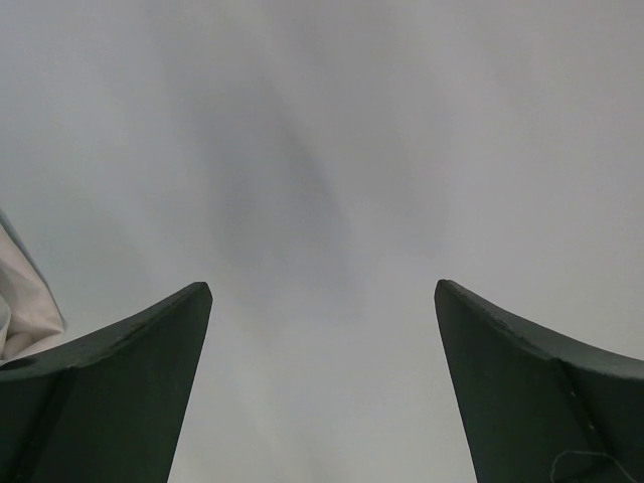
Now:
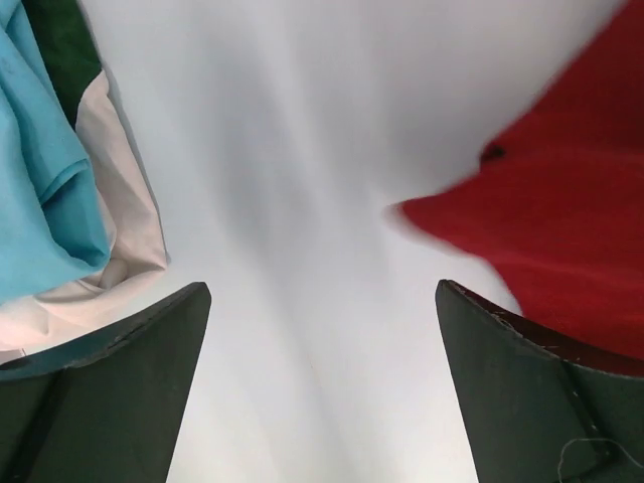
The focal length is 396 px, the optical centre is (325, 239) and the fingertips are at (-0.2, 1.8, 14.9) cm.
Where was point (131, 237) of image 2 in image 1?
[27, 312]
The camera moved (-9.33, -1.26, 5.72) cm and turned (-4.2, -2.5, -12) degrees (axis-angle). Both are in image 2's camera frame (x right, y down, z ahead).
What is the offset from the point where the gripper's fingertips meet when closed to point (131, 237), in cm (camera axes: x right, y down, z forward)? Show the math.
Match in image 1: (27, 312)
Lens distortion: small
Corrected for the turn = (27, 312) rotated by (4.2, 2.5, 12) degrees = (49, 222)
Disparity in x = 49 - 131 = -82 px
Pixels from centre = 49 - 325 = -276 px
Depth = (focal length × move right - pixels from centre × move ahead) / disparity = (396 × (-9.33) - (-276) × 5.72) / (-82) = (-3694.68 - (-1578.72)) / (-82) = -2115.96 / (-82) = 25.8 cm
Right of the camera = (x - centre x) × depth / focal length = (131 - 325) × 25.8 / 396 = -12.6 cm
Down from the camera = (y - centre y) × depth / focal length = (237 - 239) × 25.8 / 396 = -0.1 cm
From the fingertips = (right, down, depth) - fingertips = (-12.6, -0.1, 25.8) - (-0.2, 1.8, 14.9) = (-12.4, -1.9, 10.9) cm
Between the fingers? no
